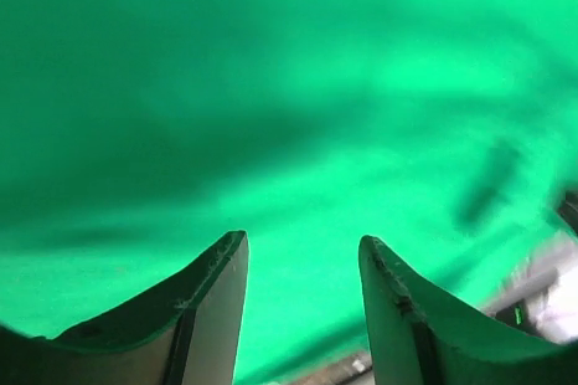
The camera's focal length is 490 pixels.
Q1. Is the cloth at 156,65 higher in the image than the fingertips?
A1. yes

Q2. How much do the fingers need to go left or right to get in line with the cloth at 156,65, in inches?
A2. left 1.3 inches

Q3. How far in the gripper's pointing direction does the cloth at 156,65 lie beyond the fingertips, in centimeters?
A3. 0.6 centimeters

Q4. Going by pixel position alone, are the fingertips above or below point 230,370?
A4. above

